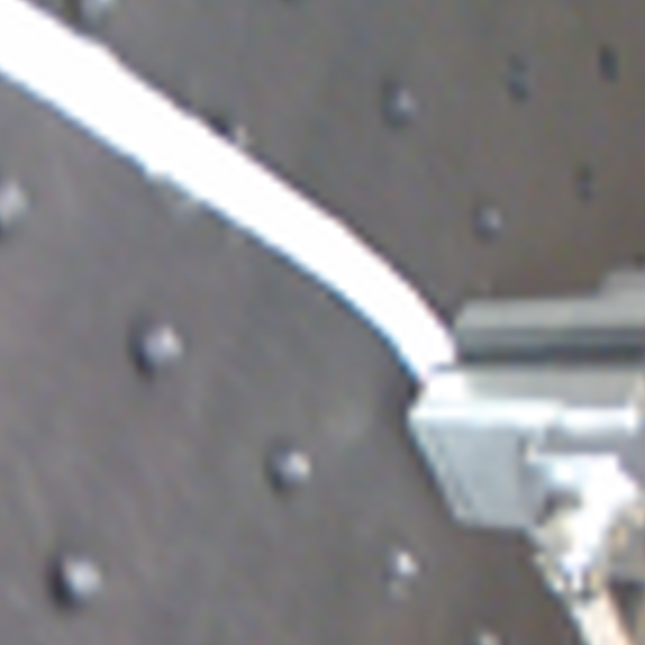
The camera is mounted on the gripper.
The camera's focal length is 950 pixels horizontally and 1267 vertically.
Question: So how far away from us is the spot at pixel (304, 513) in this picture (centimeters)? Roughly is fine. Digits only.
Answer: 13

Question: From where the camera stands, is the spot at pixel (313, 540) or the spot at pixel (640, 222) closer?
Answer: spot at pixel (313, 540)

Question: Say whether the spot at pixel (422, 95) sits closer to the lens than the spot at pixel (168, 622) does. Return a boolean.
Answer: false

